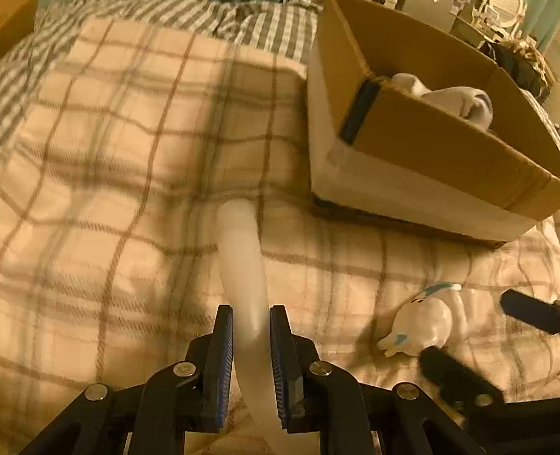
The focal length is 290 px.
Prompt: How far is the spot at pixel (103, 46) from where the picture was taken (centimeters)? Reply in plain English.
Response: It's 20.8 centimeters away.

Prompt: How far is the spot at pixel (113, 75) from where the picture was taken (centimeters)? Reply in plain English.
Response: It's 20.3 centimeters away.

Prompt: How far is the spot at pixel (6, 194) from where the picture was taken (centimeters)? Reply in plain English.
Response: It's 13.2 centimeters away.

